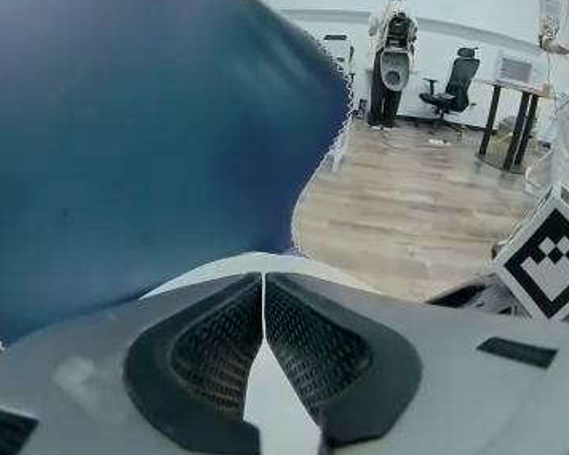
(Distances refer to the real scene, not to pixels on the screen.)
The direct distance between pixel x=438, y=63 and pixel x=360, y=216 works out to 7.9 ft.
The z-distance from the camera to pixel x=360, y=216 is 3.4 ft.
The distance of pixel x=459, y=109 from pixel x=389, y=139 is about 3.2 ft.
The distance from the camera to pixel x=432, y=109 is 7.9 ft.
